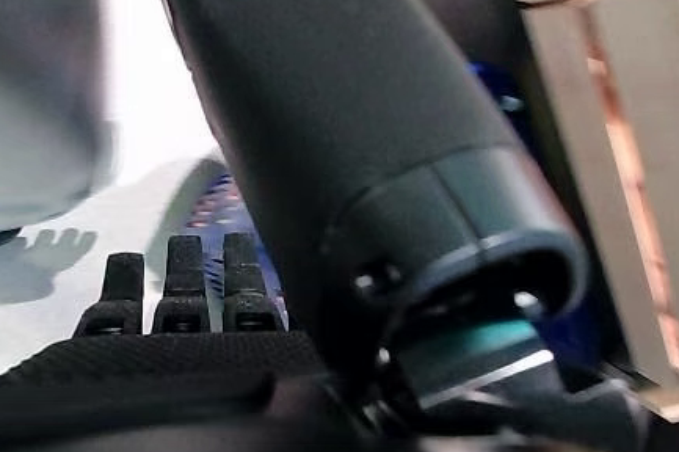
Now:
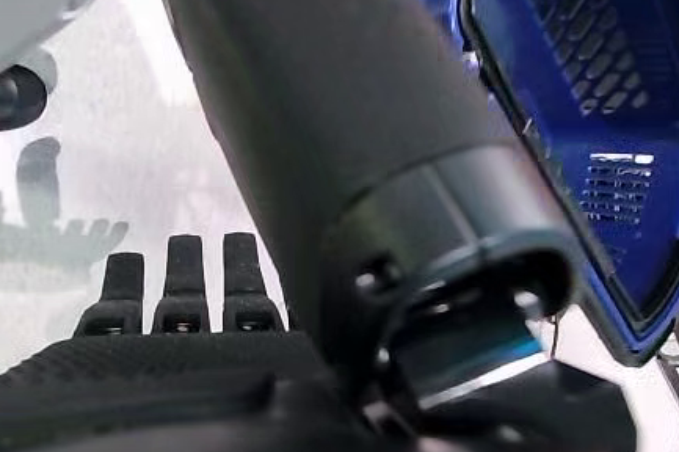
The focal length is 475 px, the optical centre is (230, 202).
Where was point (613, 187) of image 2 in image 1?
hidden
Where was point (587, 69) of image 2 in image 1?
hidden
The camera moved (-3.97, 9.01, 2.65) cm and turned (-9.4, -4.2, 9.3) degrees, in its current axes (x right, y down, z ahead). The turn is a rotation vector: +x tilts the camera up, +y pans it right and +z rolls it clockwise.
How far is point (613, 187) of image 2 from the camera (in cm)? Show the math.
In image 1: hidden, so can't triangulate
Depth ≈ 50.4 cm
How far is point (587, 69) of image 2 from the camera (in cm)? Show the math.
In image 1: hidden, so can't triangulate
Depth ≈ 49.5 cm
